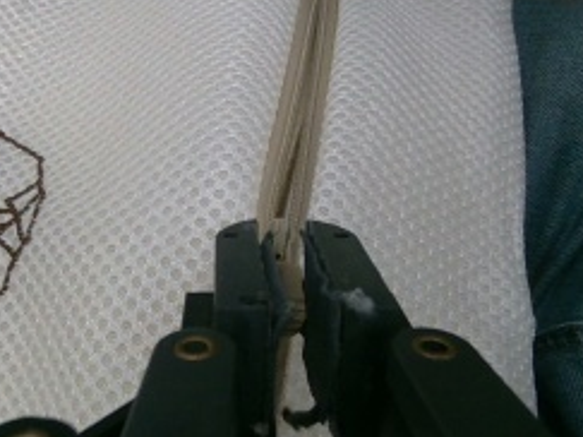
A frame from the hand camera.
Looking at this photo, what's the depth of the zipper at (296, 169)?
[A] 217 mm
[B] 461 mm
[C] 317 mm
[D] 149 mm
[D] 149 mm
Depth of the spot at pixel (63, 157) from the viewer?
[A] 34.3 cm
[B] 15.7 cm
[B] 15.7 cm
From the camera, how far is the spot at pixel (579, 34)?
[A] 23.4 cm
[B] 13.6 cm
[A] 23.4 cm
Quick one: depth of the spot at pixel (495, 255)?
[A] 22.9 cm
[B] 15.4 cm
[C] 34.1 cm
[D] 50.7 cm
[B] 15.4 cm
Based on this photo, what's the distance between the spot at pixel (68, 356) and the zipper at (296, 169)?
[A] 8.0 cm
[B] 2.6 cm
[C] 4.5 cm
[A] 8.0 cm
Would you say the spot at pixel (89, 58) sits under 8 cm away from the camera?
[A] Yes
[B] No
[B] No
